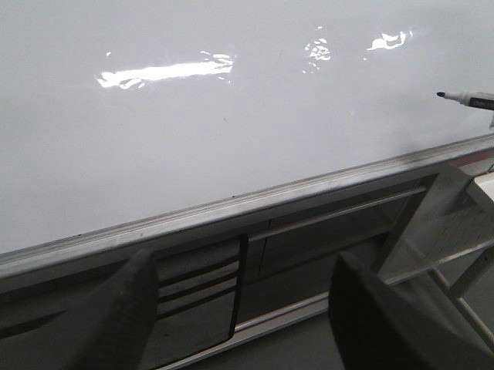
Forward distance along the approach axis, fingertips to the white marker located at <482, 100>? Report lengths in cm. 24.1cm
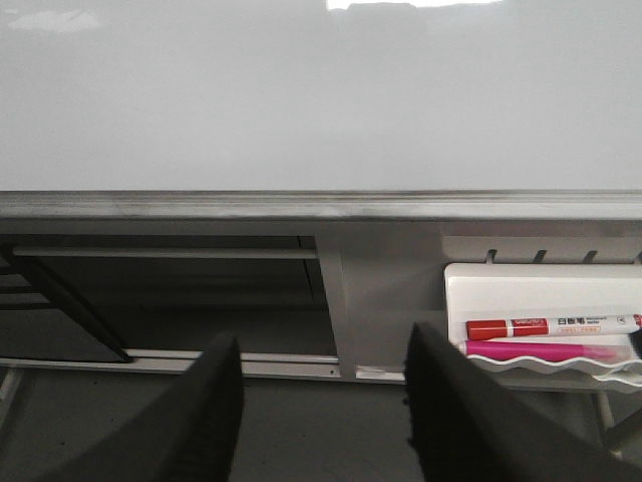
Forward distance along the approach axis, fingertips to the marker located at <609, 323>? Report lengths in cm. 25.5cm
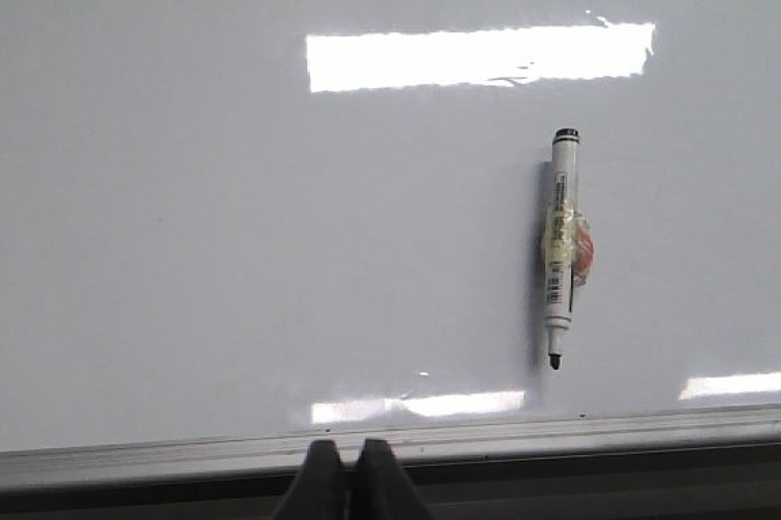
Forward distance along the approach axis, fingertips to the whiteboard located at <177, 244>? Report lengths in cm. 24.9cm
